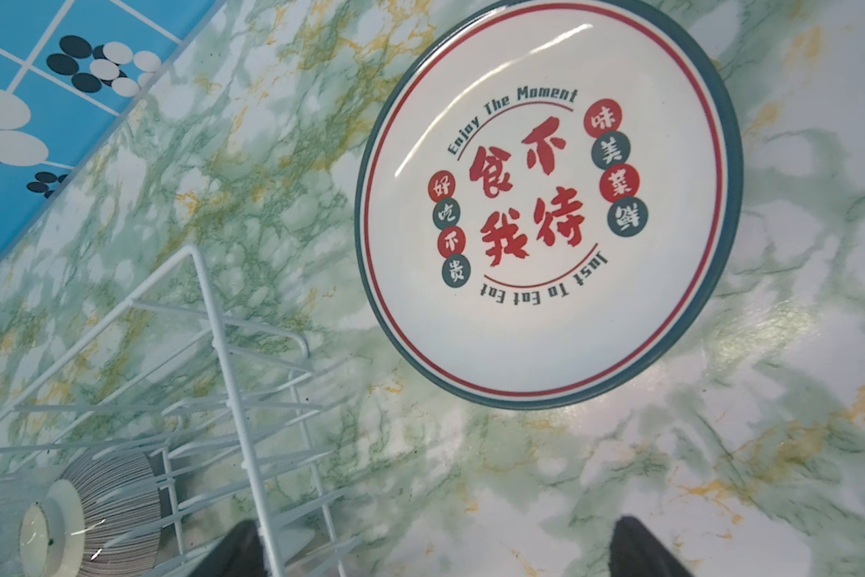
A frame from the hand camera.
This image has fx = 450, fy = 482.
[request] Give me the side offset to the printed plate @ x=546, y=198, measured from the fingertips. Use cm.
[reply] Right 6.2 cm
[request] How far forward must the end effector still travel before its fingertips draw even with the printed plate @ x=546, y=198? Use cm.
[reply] 17.3 cm
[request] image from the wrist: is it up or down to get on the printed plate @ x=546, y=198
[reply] Up
